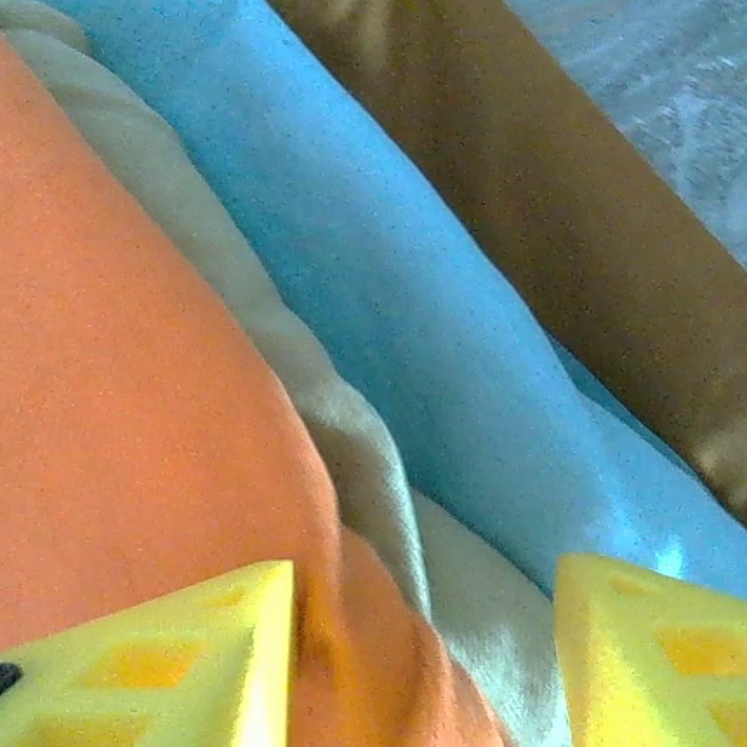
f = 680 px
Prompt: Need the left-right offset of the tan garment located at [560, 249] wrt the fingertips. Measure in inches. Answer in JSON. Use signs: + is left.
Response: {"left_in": -1.6}

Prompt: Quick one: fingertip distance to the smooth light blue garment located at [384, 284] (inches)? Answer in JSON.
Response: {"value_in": 3.1}

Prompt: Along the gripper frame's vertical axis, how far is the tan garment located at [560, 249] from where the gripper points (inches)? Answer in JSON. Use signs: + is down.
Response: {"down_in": -0.4}

